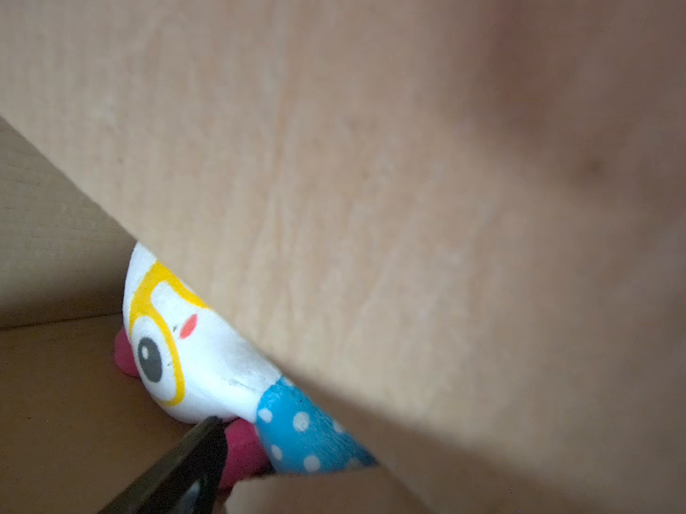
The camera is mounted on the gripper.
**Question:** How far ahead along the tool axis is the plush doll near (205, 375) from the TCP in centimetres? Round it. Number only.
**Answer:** 5

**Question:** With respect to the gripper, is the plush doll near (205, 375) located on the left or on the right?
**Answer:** left

